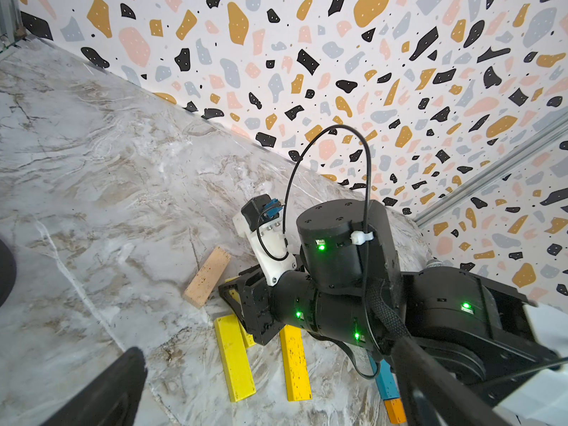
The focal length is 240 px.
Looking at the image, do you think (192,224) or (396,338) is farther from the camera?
(192,224)

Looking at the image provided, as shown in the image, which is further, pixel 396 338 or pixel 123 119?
pixel 123 119

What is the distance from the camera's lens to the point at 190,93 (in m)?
0.53

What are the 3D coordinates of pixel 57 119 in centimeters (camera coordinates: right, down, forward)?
(-34.1, -13.2, 33.0)

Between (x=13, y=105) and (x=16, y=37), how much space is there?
0.669ft

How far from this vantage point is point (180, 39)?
18.10 inches

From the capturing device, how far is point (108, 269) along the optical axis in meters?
0.26

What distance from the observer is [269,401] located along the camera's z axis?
28.7 cm

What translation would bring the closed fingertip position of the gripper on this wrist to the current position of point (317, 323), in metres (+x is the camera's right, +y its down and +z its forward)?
(0.039, 0.039, 0.121)

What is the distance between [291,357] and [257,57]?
0.52m

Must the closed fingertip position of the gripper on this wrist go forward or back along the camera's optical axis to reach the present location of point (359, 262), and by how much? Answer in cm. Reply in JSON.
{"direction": "forward", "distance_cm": 8.5}

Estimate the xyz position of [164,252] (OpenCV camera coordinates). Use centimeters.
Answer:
(-16.6, 5.1, 31.4)

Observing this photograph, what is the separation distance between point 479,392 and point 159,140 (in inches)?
19.48

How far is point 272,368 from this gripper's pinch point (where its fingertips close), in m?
0.26

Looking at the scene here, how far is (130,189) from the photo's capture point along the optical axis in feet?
1.10

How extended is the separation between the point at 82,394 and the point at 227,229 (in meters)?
0.34

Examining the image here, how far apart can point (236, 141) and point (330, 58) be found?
0.841 ft

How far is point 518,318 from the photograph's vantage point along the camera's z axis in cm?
18.1

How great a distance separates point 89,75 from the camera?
0.42 m

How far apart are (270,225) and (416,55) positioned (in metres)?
0.52

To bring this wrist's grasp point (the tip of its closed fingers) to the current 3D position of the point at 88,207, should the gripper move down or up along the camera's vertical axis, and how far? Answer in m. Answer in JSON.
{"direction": "up", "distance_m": 0.061}

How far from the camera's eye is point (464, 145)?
2.407ft

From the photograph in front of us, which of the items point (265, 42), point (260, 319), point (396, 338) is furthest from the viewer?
point (265, 42)

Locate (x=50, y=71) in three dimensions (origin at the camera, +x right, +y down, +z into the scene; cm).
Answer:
(-39.3, -22.4, 37.2)

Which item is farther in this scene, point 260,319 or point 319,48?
point 319,48

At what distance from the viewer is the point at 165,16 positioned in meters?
0.43

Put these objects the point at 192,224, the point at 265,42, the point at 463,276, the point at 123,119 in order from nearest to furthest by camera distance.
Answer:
the point at 463,276, the point at 192,224, the point at 123,119, the point at 265,42
